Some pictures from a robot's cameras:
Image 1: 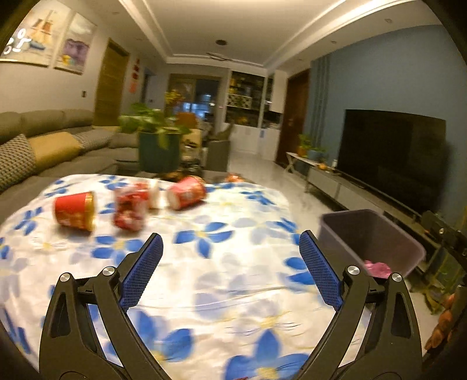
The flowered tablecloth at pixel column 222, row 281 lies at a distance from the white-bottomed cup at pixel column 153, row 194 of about 9.4 inches.
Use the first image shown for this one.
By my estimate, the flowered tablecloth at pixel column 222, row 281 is 8.1 inches from the camera.
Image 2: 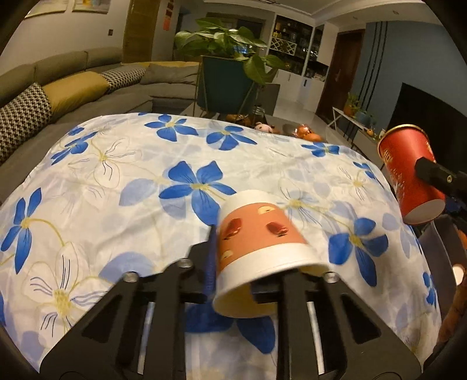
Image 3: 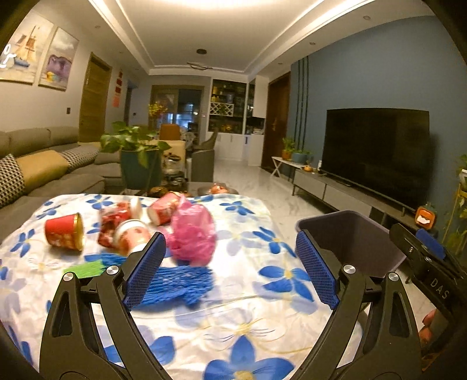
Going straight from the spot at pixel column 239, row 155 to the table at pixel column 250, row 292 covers 195.6 inches.
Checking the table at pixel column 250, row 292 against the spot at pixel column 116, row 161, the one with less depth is the table at pixel column 250, row 292.
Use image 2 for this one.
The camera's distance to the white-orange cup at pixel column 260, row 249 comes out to 3.0 inches.
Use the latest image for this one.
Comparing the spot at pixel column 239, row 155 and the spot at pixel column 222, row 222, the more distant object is the spot at pixel column 239, row 155.
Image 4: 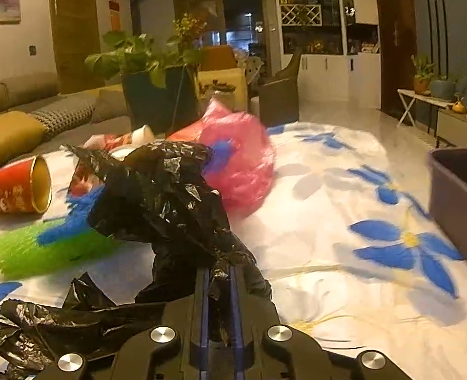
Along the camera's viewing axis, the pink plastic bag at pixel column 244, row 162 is 11.1 inches out.
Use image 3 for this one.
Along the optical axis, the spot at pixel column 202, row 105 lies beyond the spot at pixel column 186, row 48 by 69.5 inches.
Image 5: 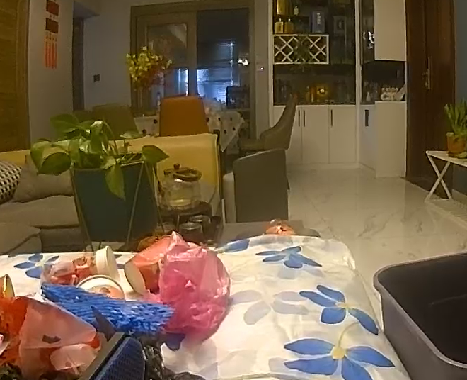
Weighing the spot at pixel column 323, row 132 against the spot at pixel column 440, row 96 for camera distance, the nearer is the spot at pixel column 440, row 96.
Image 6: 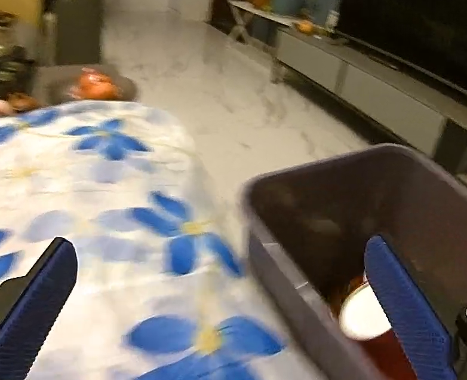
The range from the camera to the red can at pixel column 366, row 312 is 8.6 inches.
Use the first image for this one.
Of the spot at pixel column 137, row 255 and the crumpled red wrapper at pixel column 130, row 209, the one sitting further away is the crumpled red wrapper at pixel column 130, row 209.
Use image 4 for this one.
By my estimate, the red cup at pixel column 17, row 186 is 11.4 inches from the camera.
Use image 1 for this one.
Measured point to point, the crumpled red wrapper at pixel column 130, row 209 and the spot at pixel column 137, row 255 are 9.2 inches apart.
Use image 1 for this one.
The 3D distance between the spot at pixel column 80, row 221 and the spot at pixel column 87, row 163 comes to 50.3 inches.
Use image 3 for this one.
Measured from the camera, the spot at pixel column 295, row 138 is 120.0 inches away.
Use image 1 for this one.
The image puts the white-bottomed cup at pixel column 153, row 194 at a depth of 14.0 inches.
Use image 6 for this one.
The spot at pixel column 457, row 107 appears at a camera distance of 52.7 inches.
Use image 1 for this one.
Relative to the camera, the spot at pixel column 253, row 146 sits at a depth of 195.9 inches.
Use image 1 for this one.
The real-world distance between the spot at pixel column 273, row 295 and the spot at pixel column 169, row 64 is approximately 219.0 inches.
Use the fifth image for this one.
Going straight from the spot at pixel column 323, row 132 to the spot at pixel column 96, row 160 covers 178.8 inches.
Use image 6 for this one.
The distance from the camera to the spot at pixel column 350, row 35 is 77.4 inches.
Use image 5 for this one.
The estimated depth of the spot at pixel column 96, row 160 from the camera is 32.6 inches.
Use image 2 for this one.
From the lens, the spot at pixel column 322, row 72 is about 127.4 inches away.
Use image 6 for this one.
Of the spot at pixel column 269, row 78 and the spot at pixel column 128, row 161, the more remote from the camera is the spot at pixel column 269, row 78.
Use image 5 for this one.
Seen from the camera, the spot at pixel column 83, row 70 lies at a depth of 204.5 inches.
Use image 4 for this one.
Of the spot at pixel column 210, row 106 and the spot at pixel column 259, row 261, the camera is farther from the spot at pixel column 210, row 106.
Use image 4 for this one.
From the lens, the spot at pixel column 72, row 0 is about 98.7 inches away.
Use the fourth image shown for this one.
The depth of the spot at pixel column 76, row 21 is 104.0 inches.
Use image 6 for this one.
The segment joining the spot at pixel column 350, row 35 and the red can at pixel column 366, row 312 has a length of 82.7 inches.
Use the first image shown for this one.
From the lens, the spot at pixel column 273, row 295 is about 7.3 inches away.
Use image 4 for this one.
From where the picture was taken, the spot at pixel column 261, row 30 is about 175.4 inches away.
